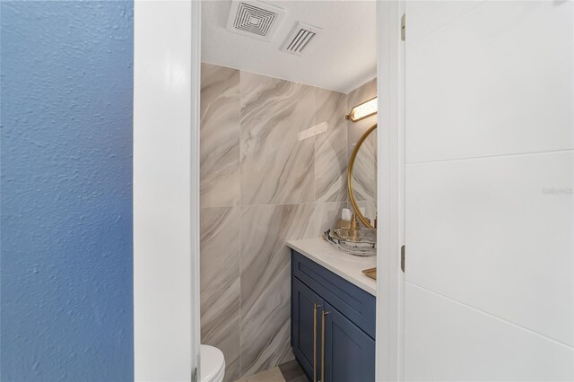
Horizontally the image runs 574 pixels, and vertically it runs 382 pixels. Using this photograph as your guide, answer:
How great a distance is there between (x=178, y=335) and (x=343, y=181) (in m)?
1.69

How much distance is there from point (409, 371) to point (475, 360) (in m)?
0.24

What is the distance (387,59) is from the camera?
804 millimetres

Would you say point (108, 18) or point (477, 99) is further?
point (477, 99)

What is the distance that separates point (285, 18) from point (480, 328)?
1.35 meters

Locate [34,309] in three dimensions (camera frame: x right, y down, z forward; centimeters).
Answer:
(-27, 13, 24)

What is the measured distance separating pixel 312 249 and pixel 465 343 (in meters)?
0.93

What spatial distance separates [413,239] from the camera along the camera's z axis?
0.71 meters

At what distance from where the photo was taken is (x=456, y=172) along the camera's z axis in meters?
0.60

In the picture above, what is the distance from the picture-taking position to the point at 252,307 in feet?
5.04

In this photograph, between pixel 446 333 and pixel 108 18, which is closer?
pixel 108 18

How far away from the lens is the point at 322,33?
1.15 m

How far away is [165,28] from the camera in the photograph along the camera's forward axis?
0.91 ft

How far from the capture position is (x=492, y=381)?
53 cm

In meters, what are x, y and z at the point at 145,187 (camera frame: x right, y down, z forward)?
(-0.17, 0.00, 0.27)

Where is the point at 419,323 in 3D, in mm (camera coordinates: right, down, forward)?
(412, 412, 688)

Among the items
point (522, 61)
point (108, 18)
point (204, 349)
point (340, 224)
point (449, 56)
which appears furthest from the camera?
point (340, 224)

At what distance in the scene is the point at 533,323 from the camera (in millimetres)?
470

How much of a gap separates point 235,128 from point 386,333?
1367 mm

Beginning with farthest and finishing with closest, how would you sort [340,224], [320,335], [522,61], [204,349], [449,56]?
[340,224] → [320,335] → [204,349] → [449,56] → [522,61]

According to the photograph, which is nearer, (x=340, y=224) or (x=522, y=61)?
(x=522, y=61)

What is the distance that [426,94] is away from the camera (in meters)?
0.67

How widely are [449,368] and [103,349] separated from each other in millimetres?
816
